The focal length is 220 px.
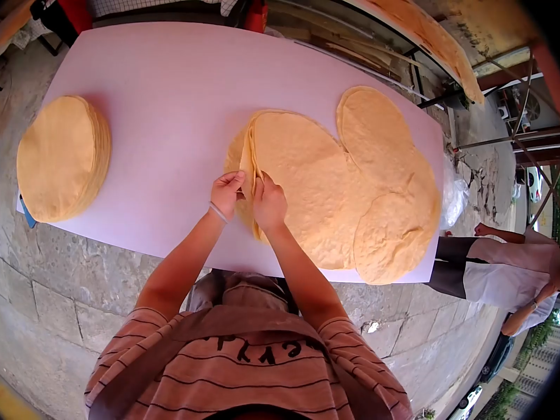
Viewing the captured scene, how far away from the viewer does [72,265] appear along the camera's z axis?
0.93 m

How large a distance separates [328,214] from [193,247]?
39.1 cm

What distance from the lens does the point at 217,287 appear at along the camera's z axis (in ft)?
1.65

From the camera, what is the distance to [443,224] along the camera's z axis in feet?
3.95

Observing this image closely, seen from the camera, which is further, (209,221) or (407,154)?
(407,154)

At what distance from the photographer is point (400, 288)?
1692 millimetres

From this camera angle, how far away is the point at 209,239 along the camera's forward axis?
0.40 meters

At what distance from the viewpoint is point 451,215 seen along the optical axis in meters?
1.19

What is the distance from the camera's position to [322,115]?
0.64 m

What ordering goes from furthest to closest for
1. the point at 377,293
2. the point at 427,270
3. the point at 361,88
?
the point at 377,293
the point at 427,270
the point at 361,88

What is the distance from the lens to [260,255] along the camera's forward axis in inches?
22.31

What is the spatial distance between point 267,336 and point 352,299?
1.53 m

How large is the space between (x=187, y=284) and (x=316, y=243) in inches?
15.21

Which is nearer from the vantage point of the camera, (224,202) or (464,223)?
(224,202)

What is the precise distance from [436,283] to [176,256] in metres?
1.55

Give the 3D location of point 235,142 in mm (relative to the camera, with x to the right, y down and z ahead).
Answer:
(-120, -187, 568)

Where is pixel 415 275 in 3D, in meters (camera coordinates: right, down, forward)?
(0.591, 0.276, 0.769)

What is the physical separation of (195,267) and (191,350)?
0.20m

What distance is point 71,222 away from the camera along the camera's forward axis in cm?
39.9

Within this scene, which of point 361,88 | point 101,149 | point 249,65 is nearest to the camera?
point 101,149

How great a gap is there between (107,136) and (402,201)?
0.99 meters

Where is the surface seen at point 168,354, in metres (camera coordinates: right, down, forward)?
(-0.119, 0.160, 0.175)

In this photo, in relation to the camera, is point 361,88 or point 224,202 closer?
point 224,202
